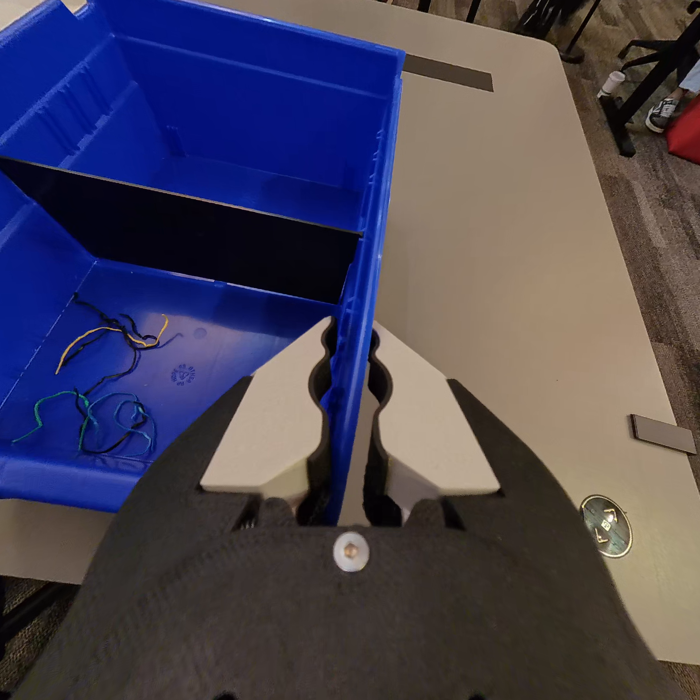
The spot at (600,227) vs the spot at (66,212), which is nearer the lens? The spot at (66,212)
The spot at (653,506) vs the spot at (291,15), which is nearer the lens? The spot at (653,506)
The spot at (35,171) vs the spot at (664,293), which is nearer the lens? The spot at (35,171)
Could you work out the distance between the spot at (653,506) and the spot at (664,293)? 159.4 centimetres
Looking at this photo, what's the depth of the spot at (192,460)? 6.8 centimetres
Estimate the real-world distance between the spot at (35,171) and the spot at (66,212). 2.7 centimetres
